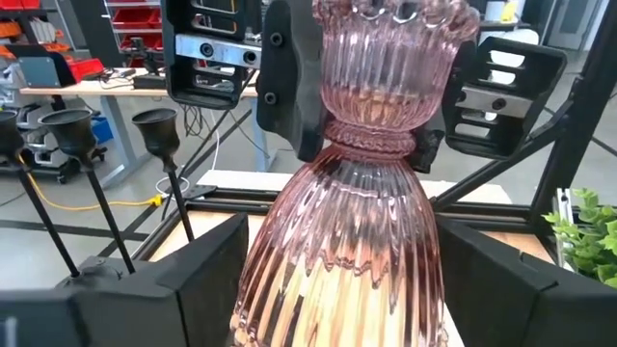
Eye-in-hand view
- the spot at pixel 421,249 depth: 9 cm
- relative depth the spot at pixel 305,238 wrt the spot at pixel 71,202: -203 cm
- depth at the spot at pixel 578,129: 50 cm
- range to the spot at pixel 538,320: 6 cm
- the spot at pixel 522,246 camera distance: 54 cm
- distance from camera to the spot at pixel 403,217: 9 cm
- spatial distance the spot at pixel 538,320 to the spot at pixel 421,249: 3 cm
